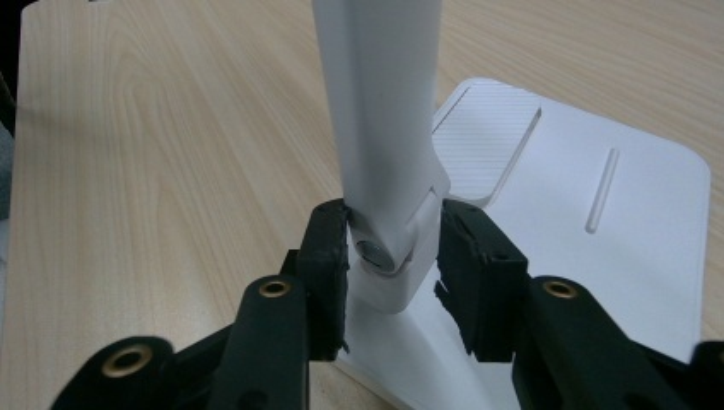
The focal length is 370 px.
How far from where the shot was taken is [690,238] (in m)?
0.157

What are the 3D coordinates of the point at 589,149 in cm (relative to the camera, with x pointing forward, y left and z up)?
(18.8, -11.6, 2.8)

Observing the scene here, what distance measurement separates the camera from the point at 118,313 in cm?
14.2

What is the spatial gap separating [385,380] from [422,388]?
13 millimetres

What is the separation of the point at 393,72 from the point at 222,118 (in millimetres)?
174

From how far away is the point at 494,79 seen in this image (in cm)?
24.1

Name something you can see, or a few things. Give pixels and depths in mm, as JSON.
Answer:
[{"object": "hinge", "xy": [388, 248], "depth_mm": 95}]

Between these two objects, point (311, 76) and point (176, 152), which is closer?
point (176, 152)

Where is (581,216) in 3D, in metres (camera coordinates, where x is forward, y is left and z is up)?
(0.163, -0.097, -0.005)

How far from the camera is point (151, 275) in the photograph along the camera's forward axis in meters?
0.152

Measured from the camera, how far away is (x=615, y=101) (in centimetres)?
22.3

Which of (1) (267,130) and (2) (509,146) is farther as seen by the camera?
(1) (267,130)

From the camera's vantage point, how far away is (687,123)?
0.208m

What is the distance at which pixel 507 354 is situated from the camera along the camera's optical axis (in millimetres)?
74

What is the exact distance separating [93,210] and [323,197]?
11.0 centimetres

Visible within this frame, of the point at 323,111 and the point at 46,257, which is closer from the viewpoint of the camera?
the point at 46,257

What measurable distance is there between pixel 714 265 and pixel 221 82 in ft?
0.905

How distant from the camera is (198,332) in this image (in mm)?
137
